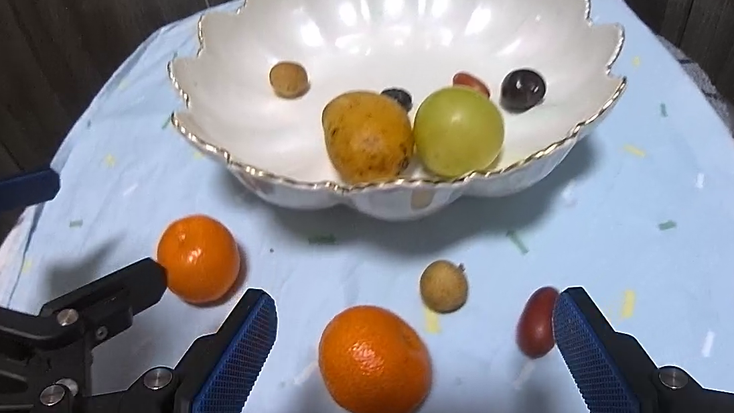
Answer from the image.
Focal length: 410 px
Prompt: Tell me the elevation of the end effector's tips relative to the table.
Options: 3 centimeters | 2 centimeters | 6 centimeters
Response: 6 centimeters

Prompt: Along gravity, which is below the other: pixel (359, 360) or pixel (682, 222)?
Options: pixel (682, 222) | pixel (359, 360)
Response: pixel (682, 222)

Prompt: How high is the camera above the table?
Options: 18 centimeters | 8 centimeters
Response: 18 centimeters

